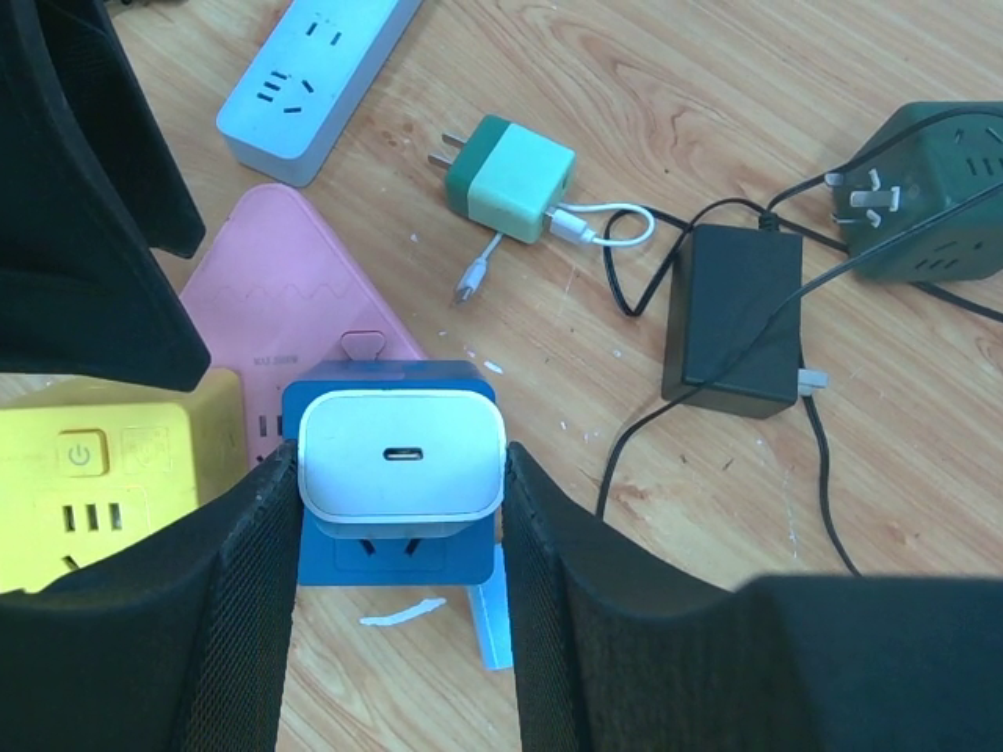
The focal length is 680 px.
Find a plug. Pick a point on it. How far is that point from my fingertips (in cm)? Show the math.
Where the fingertips would meet: pixel (406, 460), depth ~ 14.9 cm
Plug: pixel (510, 168), depth ~ 28.5 cm
Forward = object depth - fingertip depth = 28.5 - 14.9 = 13.6 cm
Right of the fingertips ~ 3.8 cm
Down from the fingertips ~ -10.6 cm
Straight-line distance = sqrt(forward**2 + right**2 + down**2) = sqrt(13.6**2 + 3.8**2 + (-10.6)**2) = 17.7 cm
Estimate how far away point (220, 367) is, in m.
0.24
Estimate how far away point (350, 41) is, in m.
0.30
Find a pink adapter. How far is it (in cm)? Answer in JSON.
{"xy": [289, 309], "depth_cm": 25.2}
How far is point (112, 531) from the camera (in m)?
0.19
